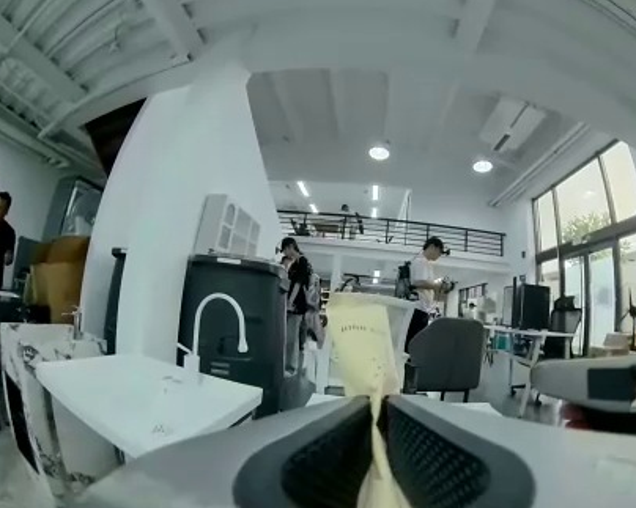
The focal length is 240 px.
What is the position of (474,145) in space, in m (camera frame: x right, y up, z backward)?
(3.657, 2.752, -4.730)

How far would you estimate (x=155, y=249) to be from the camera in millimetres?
1057

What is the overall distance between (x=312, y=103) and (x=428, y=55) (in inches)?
192.04

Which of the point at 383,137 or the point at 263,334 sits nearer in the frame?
the point at 263,334

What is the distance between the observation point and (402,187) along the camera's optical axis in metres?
6.114

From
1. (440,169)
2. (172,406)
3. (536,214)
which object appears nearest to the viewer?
(172,406)

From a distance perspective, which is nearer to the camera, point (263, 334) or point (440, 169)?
point (263, 334)

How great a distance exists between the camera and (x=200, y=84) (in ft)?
4.221

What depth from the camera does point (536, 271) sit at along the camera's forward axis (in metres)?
4.203

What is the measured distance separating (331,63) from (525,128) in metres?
4.824

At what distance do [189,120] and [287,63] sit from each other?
731 mm

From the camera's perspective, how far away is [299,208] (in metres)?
7.082

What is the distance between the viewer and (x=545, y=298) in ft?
5.203

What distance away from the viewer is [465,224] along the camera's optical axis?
5659 millimetres

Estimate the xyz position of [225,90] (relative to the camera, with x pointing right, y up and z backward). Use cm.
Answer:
(-63.4, 106.3, -140.8)

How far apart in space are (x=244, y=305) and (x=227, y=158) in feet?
7.602

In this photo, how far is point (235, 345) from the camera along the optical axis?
47.03 inches

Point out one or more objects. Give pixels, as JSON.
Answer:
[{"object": "packet", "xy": [369, 367]}]
